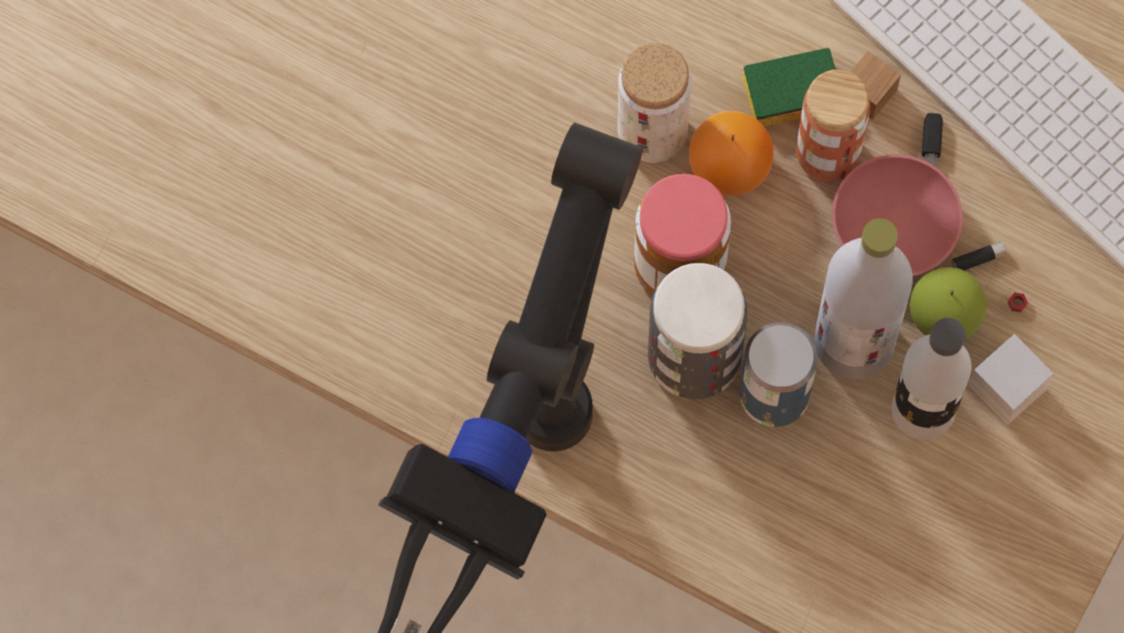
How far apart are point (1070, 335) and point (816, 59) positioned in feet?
1.174

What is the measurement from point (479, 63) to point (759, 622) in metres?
0.611

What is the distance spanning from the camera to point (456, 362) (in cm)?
314.9

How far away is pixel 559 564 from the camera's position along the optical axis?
3.731 metres

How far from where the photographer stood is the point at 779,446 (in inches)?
122.88

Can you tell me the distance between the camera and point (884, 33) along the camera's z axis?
3.232 metres

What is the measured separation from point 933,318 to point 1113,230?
0.206 m

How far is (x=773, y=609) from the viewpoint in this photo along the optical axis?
3.073m

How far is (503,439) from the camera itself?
2.750 m

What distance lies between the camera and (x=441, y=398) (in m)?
3.139

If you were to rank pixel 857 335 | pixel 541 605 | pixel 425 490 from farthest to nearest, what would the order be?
1. pixel 541 605
2. pixel 857 335
3. pixel 425 490

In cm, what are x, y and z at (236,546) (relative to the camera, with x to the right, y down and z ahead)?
(-36.4, 25.7, 374.1)

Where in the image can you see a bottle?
[863, 303]

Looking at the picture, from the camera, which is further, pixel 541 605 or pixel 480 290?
pixel 541 605

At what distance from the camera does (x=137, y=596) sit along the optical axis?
372.5 centimetres

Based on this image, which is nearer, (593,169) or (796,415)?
(593,169)

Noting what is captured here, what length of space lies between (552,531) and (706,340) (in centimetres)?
79.2

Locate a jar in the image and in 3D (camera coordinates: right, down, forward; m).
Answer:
[697, 331], at (0.121, 0.013, 2.997)

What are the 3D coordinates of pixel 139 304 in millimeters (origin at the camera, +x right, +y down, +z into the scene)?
(-484, -14, 3830)
